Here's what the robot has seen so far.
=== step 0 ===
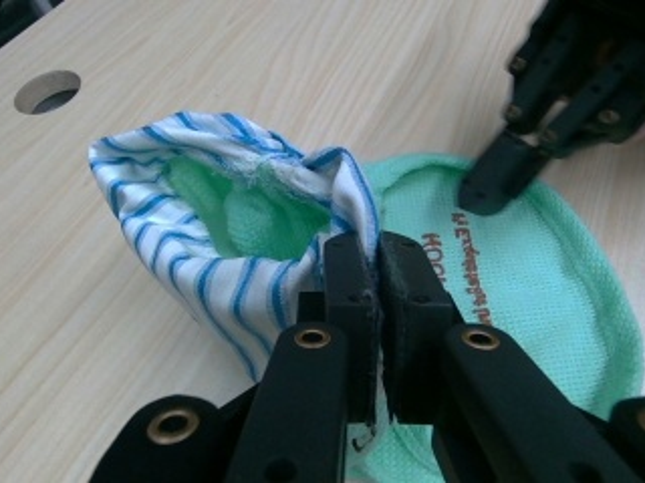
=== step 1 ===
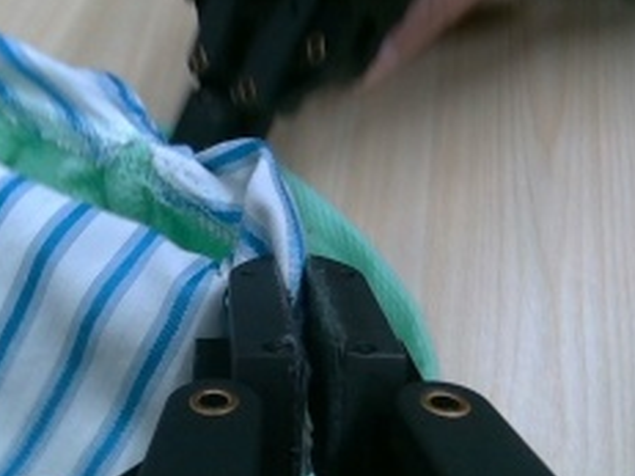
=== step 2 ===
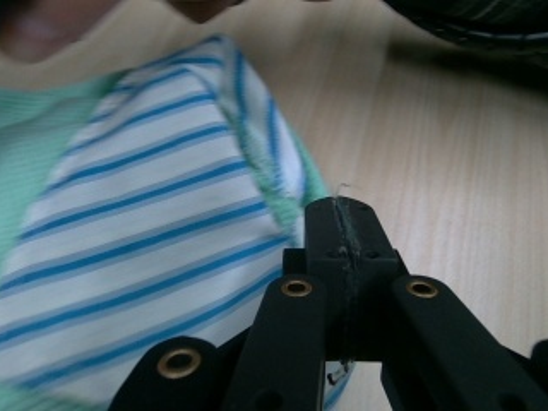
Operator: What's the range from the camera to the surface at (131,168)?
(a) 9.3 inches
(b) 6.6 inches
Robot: (b)
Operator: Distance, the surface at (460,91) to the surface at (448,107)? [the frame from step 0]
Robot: 0.7 inches
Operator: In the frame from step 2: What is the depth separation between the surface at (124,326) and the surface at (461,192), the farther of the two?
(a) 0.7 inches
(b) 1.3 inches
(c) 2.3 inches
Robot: (b)
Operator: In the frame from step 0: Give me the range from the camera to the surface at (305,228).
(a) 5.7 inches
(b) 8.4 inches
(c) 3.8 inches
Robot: (a)
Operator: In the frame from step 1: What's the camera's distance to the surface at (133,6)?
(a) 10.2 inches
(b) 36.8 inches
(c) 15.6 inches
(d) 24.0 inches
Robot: (a)
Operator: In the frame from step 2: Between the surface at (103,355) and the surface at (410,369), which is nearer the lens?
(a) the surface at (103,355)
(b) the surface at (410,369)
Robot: (b)
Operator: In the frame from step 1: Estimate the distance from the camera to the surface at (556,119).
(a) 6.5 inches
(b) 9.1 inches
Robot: (b)
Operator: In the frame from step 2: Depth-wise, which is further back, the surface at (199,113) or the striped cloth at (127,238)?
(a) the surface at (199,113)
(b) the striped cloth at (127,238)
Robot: (a)
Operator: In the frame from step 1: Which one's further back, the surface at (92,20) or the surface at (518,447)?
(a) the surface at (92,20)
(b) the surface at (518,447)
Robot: (a)
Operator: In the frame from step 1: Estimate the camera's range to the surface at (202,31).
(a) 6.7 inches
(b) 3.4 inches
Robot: (a)
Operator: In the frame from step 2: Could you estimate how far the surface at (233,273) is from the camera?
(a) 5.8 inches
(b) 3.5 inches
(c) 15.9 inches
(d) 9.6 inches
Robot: (a)
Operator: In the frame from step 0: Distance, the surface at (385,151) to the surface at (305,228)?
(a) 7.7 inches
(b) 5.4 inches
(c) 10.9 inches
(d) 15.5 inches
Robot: (b)
